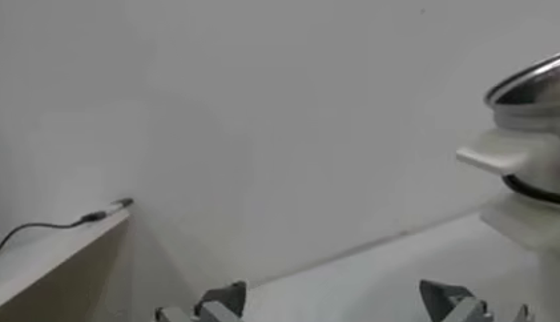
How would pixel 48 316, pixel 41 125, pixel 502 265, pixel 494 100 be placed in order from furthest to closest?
pixel 48 316 → pixel 41 125 → pixel 502 265 → pixel 494 100

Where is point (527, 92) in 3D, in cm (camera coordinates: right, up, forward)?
(24.3, 6.7, 41.5)

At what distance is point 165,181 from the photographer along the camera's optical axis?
2.401 ft

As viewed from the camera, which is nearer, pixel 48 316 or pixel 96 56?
pixel 96 56

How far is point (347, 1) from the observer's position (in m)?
0.646

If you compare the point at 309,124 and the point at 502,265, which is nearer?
the point at 502,265

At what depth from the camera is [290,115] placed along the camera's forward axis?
0.688m

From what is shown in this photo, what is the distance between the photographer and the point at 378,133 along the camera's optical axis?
2.230ft

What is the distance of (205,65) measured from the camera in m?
0.687

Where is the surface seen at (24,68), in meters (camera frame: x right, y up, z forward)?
(-0.398, 0.143, 0.718)

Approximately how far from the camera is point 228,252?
74.7 centimetres

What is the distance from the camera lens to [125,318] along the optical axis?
79.4 cm

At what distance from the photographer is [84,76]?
710 millimetres

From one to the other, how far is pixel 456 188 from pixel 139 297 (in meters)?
0.580

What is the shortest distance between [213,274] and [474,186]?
0.462m

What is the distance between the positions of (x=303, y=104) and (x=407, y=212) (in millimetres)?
243

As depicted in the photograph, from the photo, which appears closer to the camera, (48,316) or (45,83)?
(45,83)

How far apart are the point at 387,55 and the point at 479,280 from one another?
13.63 inches

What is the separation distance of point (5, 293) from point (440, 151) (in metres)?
0.602

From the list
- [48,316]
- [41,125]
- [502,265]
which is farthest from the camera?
[48,316]

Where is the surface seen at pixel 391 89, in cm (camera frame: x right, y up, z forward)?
(17.1, 10.8, 66.4)

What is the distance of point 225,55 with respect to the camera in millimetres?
680

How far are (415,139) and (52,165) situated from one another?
593mm
